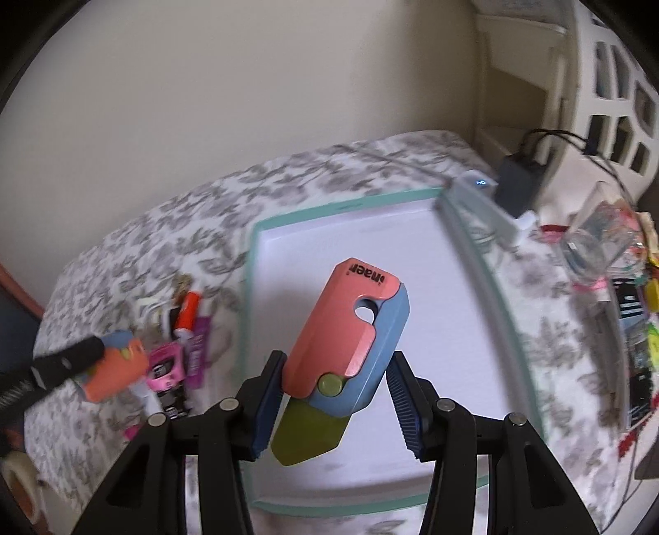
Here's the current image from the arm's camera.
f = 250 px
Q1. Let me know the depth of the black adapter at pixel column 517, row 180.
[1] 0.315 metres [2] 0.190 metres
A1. 2

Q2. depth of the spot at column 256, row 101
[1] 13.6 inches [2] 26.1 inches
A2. 1

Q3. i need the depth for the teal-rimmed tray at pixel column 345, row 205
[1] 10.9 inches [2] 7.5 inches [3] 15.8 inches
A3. 1

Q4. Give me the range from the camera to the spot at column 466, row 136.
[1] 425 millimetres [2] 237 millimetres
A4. 1

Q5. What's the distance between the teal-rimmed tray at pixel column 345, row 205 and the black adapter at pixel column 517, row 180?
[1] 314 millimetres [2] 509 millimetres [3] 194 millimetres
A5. 3

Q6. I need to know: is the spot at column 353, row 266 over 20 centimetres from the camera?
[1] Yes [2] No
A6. 2

